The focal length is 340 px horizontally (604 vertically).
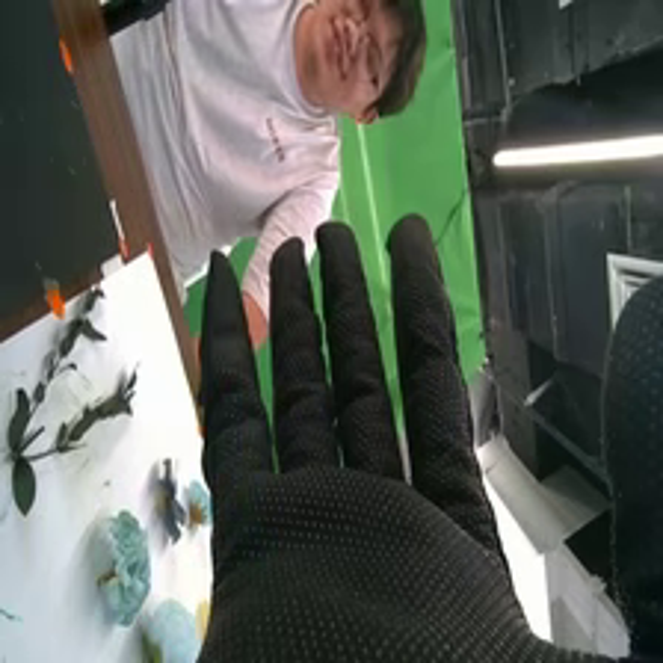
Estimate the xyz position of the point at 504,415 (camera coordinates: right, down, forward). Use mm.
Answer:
(1750, 499, 3425)

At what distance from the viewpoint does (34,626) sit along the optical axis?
0.181 m

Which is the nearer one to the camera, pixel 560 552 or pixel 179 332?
pixel 179 332

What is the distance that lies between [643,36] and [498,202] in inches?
38.50

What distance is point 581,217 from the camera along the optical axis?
6.156 ft

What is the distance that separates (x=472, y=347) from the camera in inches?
62.59

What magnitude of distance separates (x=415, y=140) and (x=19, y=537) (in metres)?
1.414

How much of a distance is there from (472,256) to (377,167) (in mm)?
501

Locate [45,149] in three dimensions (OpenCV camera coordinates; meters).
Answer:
(-0.234, -0.082, 0.269)

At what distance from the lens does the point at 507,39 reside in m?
2.105

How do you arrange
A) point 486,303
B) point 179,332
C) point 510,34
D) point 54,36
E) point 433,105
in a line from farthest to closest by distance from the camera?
point 486,303 > point 510,34 > point 433,105 > point 179,332 > point 54,36

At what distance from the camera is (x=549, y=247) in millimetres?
2107

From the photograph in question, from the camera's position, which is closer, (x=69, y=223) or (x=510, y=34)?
(x=69, y=223)

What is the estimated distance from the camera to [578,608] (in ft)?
7.991

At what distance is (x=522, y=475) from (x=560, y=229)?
1743 millimetres

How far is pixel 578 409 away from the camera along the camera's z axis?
2452 mm

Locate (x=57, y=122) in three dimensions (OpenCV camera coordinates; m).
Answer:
(-0.243, -0.102, 0.291)

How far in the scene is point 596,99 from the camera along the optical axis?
1.815m

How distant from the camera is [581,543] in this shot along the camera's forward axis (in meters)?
2.562

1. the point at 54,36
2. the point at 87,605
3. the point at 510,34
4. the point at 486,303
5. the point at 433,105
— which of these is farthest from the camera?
the point at 486,303

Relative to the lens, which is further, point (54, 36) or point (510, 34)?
point (510, 34)

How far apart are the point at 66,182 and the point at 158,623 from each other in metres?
0.222

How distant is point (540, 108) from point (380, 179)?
1.373m
